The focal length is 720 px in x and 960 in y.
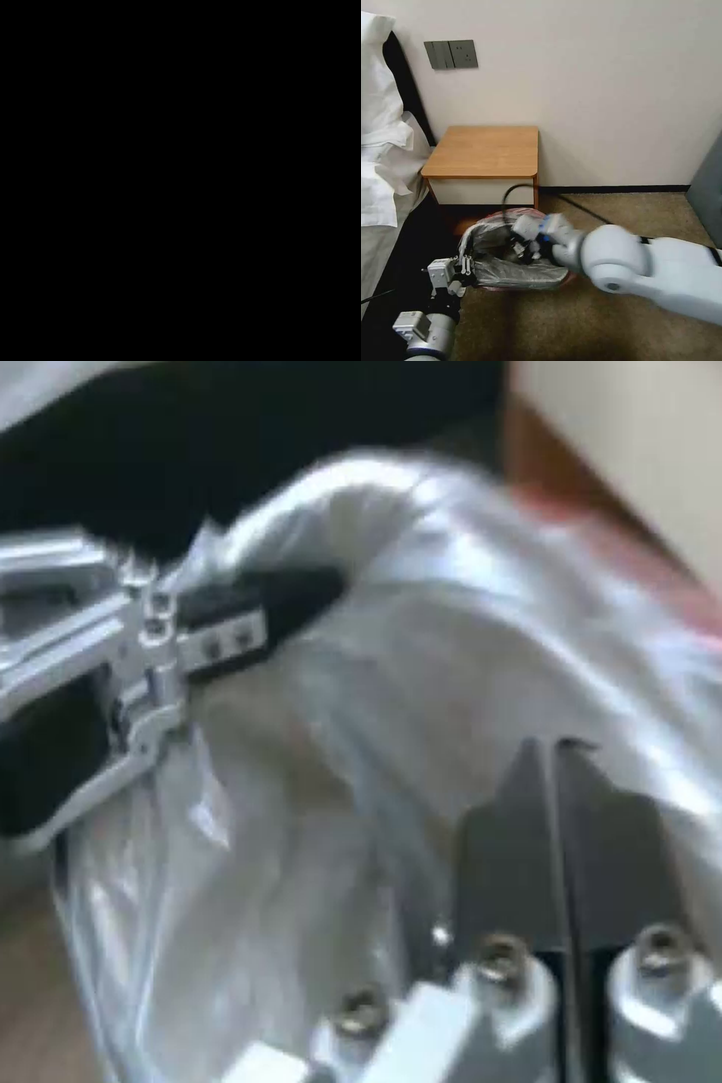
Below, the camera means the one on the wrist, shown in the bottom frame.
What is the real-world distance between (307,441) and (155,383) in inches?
5.03

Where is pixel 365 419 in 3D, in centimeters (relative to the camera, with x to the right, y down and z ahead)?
(0.5, -18.3, 58.7)

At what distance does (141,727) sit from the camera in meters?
0.212

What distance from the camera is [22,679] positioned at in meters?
0.195

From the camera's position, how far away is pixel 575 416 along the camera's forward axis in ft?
1.576

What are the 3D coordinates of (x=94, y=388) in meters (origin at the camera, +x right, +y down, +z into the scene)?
(-0.157, -0.151, 0.468)

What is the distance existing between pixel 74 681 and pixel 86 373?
0.266 metres

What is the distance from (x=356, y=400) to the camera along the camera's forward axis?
1.884 feet

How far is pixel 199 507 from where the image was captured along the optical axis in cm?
55.9

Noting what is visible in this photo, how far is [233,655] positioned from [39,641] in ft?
0.166

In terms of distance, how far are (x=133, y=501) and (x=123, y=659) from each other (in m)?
0.345

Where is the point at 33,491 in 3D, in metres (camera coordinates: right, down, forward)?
(-0.198, -0.107, 0.485)

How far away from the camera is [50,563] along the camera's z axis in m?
0.213

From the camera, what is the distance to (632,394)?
1.382 ft

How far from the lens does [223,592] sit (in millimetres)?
230

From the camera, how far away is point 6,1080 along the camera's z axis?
619mm

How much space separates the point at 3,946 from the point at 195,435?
0.380 metres
